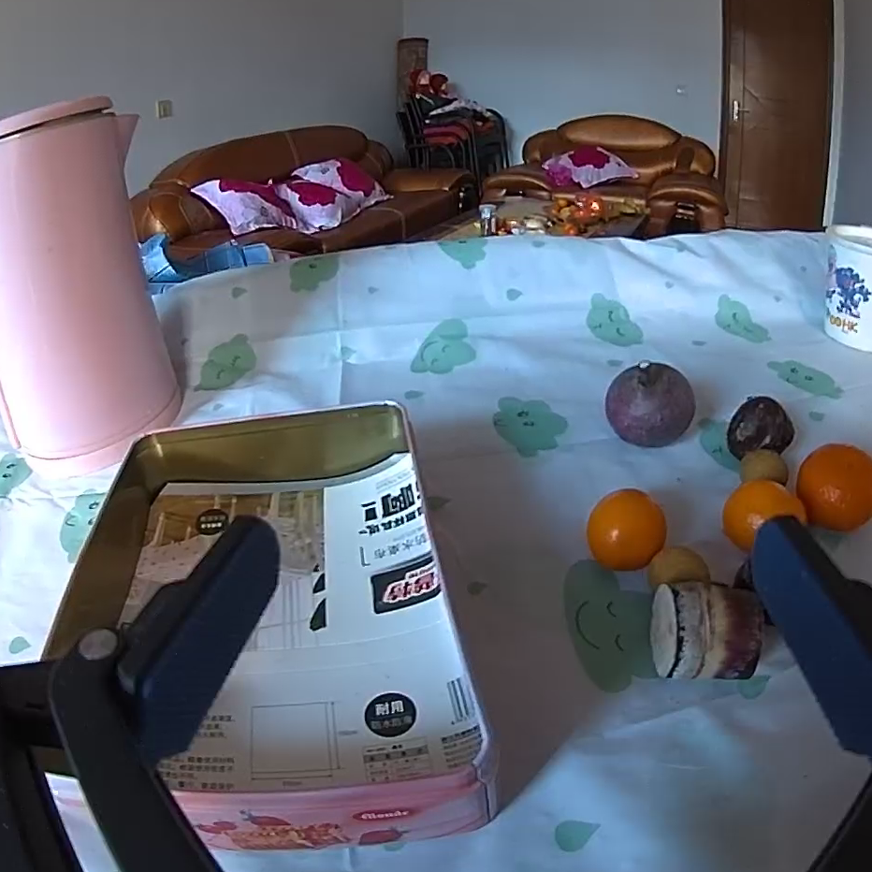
**Question:** From the camera's view, is the claim 'the pink kettle is not left of the dark brown fruit seen at (x=651, y=403)' mistaken?
A. no
B. yes
**Answer:** B. yes

**Question:** Which side of the dark brown fruit seen at (x=651, y=403), right or left in the camera view, faces away from the pink kettle?
A. right
B. left
**Answer:** A. right

